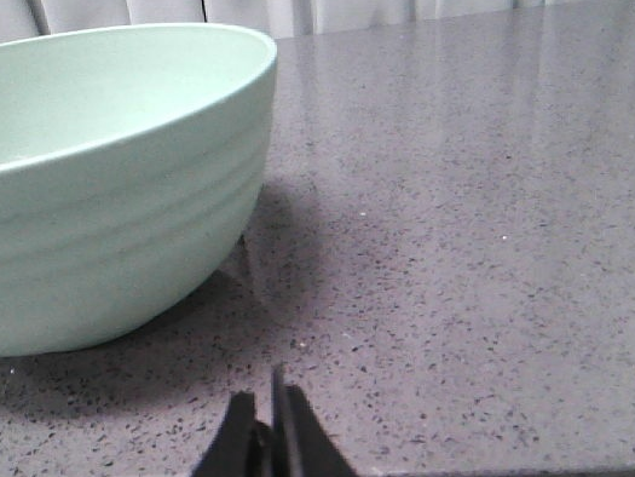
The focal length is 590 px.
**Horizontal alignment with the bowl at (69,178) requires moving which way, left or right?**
left

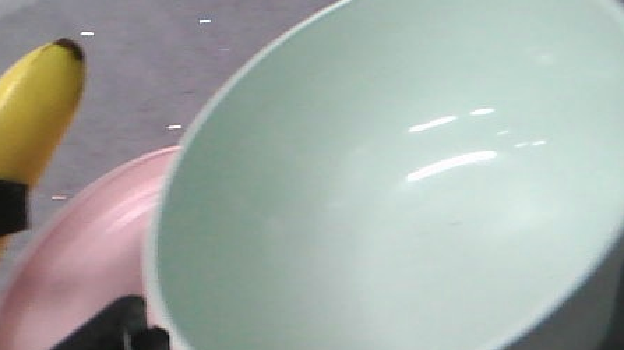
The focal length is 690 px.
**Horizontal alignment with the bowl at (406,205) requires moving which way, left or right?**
right

